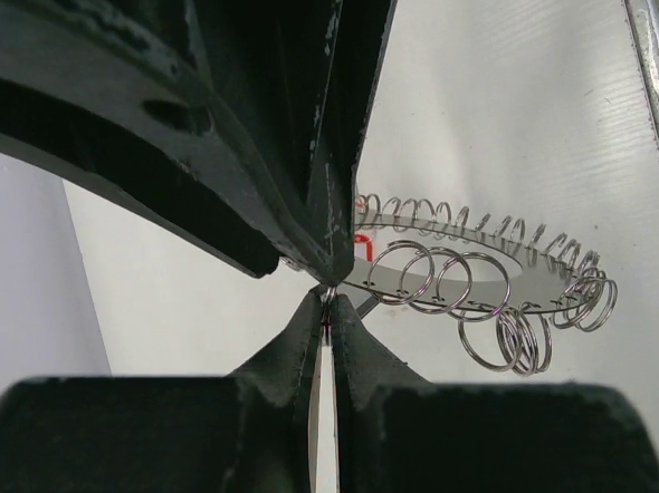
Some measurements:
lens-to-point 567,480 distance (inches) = 1
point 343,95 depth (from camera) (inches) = 4
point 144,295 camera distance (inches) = 23
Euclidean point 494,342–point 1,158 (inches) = 27
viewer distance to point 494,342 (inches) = 13
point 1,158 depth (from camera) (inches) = 24
